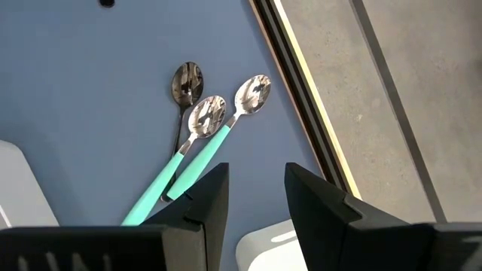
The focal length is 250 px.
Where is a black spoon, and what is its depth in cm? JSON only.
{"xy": [188, 82], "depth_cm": 30.0}
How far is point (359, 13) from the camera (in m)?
1.417
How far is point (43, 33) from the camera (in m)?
0.282
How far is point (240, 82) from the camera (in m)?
0.333
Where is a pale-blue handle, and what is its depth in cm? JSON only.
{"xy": [191, 173], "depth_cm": 29.5}
